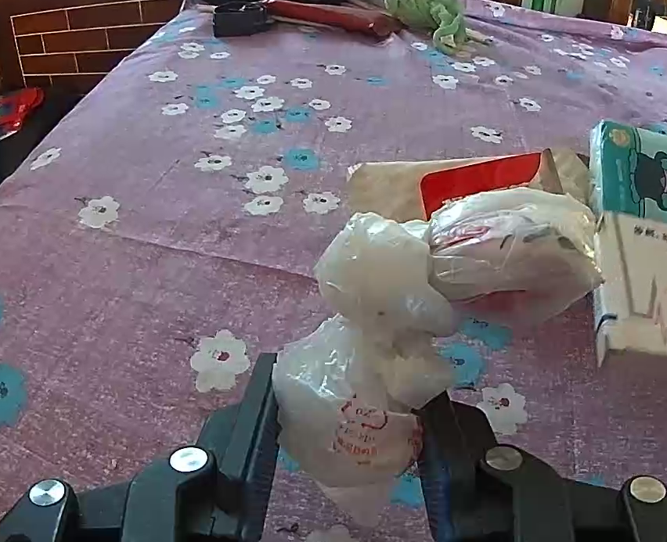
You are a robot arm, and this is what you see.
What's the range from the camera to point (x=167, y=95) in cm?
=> 33.4 centimeters
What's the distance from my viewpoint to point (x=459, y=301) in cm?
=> 9.5 centimeters
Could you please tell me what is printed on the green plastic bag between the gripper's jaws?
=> The bag between the jaws is actually white, with some red printing on it.
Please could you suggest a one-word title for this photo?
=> Grasping
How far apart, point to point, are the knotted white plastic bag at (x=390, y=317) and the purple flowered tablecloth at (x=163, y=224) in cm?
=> 16.5 centimeters
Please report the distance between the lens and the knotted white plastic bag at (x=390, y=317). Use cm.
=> 9.2 centimeters
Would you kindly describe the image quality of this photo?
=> Slightly soft and grainy
